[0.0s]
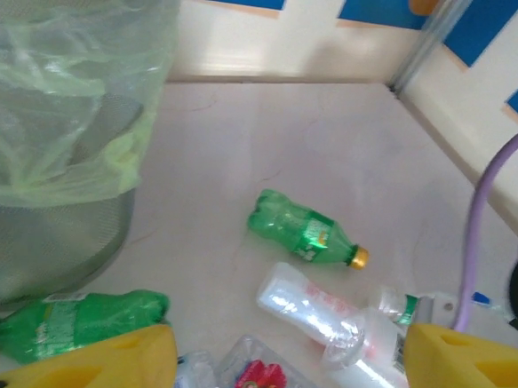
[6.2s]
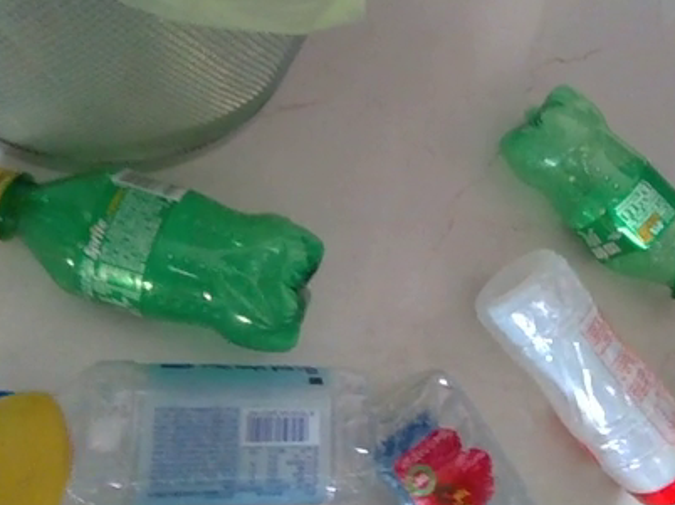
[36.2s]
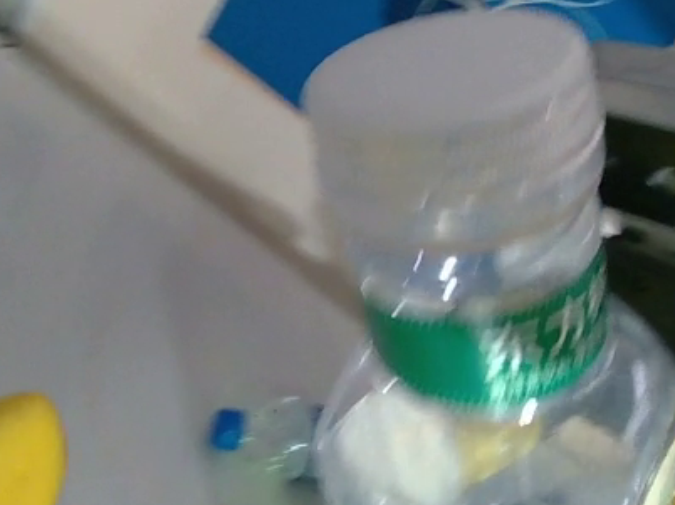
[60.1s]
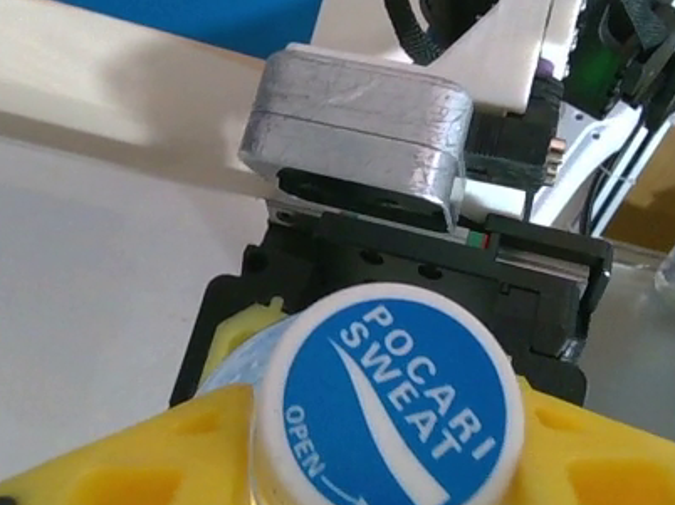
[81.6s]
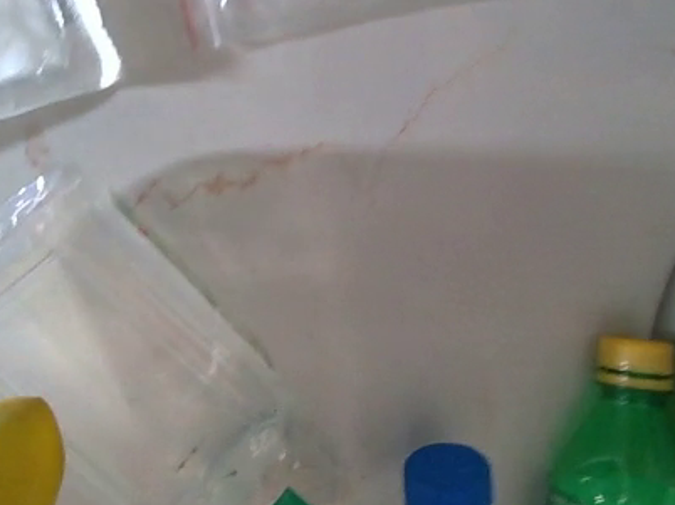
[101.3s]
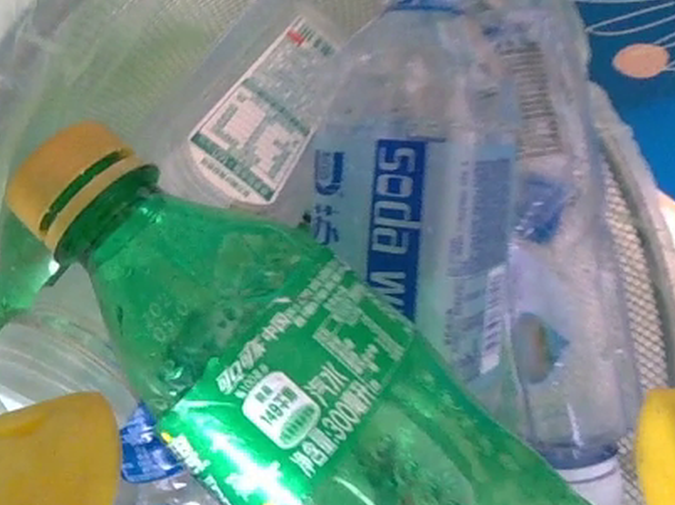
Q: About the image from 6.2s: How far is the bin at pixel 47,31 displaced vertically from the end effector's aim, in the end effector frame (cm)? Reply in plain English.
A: In the eye-in-hand camera, the up/down gap between the gripper's aim and the bin at pixel 47,31 is 2.6 cm up.
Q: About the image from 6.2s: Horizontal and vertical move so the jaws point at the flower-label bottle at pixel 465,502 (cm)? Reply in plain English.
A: The alignment correction needed for the flower-label bottle at pixel 465,502 in the gripper's frame is 4.1 cm right and 17.8 cm down.
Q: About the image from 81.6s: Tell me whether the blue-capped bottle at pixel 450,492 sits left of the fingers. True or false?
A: False.
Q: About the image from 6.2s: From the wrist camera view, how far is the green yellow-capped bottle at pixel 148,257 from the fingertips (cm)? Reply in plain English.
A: The Euclidean distance from the gripper fingertips to the green yellow-capped bottle at pixel 148,257 is 20.1 cm.
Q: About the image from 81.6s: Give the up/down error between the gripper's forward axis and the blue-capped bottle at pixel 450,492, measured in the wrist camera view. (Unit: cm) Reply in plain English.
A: The vertical component of the blue-capped bottle at pixel 450,492's offset from the gripper axis, in the wrist image, is 12.4 cm down.
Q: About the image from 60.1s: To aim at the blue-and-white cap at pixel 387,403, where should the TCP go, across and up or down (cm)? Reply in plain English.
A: The in-plane displacement between the gripper axis and the blue-and-white cap at pixel 387,403 amounts to 0.1 cm right and 2.0 cm up.
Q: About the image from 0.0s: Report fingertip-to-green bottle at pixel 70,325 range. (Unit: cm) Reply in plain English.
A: Distance from the claw tips to the green bottle at pixel 70,325 is estimated at 25.8 cm.
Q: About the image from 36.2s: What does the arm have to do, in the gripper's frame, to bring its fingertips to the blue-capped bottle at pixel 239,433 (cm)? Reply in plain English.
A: To land the fingertips on the blue-capped bottle at pixel 239,433, translate the gripper 9.9 cm left, 31.5 cm down and 29.5 cm forward.
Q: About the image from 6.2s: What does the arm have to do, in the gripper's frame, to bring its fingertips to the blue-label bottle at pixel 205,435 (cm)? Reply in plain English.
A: To bring the fingertips to the blue-label bottle at pixel 205,435, the gripper must move 6.5 cm left, 13.1 cm down and 12.0 cm forward.
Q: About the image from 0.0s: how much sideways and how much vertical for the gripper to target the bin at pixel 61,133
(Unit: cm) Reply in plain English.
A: The gripper is lined up with the bin at pixel 61,133 once it moves 11.4 cm left and 3.2 cm up.
